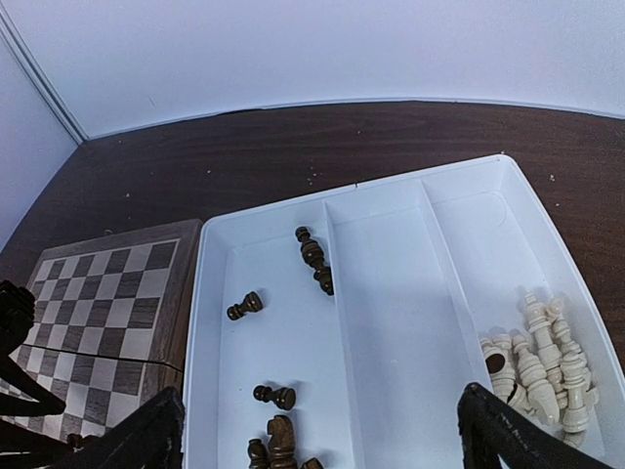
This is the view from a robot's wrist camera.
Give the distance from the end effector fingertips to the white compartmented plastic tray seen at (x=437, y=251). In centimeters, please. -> 18.0 centimeters in a straight line.
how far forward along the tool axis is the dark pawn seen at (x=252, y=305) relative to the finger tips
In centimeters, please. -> 14.1 centimeters or so.
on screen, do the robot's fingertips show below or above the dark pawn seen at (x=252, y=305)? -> The robot's fingertips appear below the dark pawn seen at (x=252, y=305) in the image.
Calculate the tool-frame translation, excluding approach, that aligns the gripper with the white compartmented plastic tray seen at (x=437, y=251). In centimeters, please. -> It's 9.0 centimeters right and 2.5 centimeters down in the gripper's frame.
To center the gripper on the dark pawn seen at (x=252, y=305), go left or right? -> Left, I think.
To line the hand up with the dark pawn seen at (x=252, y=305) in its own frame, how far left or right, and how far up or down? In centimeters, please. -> In the gripper's own frame, pointing the fingers straight at the dark pawn seen at (x=252, y=305) calls for a shift of 5.2 centimeters left and 6.4 centimeters down.
